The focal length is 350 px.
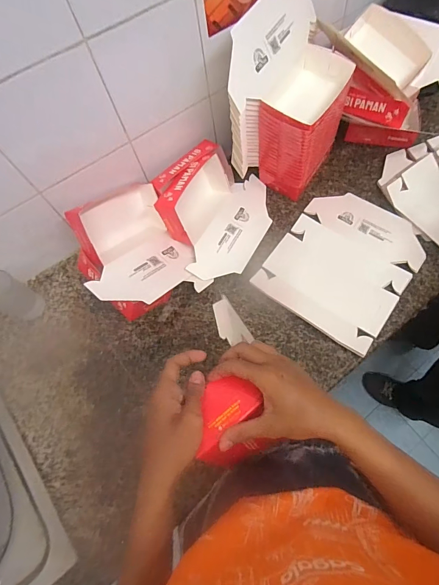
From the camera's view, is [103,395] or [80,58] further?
[103,395]

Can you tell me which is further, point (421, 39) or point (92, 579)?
point (421, 39)

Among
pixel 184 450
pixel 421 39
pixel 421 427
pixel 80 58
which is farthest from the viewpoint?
pixel 421 427

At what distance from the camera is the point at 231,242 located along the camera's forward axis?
804 millimetres

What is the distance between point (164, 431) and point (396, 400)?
137.3 centimetres

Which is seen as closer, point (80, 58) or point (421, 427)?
point (80, 58)

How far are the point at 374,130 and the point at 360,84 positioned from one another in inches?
7.40

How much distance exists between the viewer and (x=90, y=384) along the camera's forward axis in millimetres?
761

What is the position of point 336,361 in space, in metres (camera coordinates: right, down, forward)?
(0.246, 0.141, 0.708)

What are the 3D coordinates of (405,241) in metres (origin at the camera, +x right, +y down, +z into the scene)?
(0.427, -0.117, 0.752)

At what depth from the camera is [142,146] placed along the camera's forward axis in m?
0.743

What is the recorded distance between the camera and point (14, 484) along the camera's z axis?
0.717 m

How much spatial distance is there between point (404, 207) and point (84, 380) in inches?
34.07

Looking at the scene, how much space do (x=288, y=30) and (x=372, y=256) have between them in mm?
493

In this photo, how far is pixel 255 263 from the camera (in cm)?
79.5

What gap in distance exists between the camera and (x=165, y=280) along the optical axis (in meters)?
0.736

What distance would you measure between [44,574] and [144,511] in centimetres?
43.8

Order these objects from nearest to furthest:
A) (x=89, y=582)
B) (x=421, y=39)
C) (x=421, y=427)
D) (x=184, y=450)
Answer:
(x=184, y=450) < (x=89, y=582) < (x=421, y=39) < (x=421, y=427)

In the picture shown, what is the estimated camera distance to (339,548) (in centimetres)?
33.3

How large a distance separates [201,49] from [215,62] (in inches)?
2.04

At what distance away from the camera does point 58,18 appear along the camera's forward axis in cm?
48.7

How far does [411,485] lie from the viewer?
367 millimetres

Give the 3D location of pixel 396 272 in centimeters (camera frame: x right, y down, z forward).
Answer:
(39.8, -4.7, 74.0)
